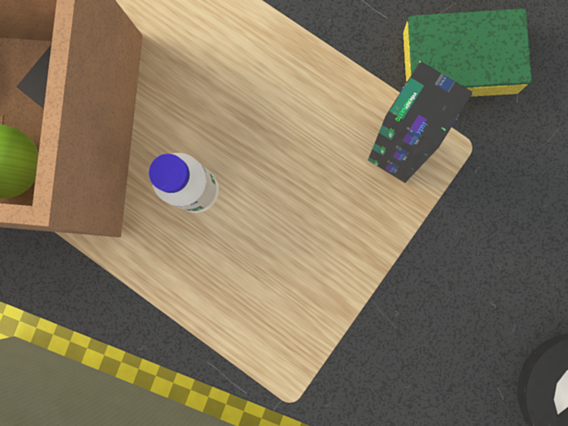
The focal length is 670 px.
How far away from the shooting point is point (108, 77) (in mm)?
570

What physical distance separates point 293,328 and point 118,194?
20.6 centimetres

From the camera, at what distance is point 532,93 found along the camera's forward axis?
63.0 cm

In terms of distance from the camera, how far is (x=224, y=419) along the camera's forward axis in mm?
1510

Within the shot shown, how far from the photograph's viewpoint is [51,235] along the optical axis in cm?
64.6

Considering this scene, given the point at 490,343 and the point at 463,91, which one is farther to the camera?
the point at 490,343

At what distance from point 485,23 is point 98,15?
13.20 inches

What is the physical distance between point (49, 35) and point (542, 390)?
1.824 ft

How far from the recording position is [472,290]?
0.618 meters

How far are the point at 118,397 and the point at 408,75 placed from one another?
103.2cm

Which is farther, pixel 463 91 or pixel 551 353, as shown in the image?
pixel 551 353

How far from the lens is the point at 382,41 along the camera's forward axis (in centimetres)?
64.2

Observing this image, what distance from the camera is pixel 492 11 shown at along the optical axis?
0.598 metres

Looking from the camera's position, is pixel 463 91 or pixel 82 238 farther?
pixel 82 238

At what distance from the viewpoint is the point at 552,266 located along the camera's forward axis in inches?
24.22

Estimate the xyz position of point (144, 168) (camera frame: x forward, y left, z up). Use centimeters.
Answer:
(64.5, 13.5, 4.3)

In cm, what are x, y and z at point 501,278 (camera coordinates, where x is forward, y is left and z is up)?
(61.7, -20.1, -6.1)
